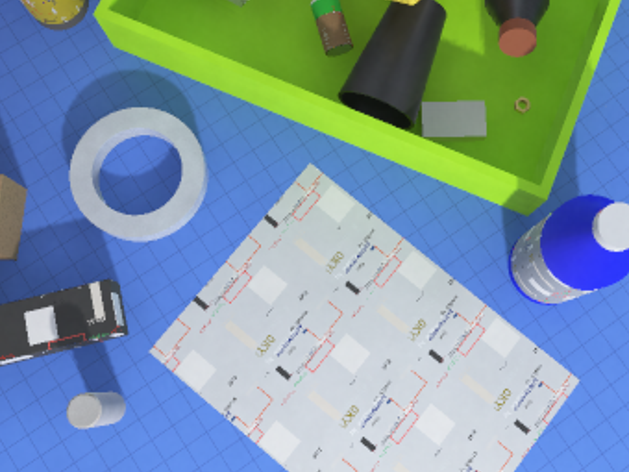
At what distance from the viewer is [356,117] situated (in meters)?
0.739

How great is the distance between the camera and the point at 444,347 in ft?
2.571

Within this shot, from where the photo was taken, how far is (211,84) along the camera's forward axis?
814 mm

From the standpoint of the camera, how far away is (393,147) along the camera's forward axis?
0.765 meters

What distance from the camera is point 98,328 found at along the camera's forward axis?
754 millimetres

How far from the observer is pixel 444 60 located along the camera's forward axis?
82.0 centimetres

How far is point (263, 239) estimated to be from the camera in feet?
2.627

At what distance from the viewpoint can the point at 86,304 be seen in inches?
29.82

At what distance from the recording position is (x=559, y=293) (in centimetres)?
70.1
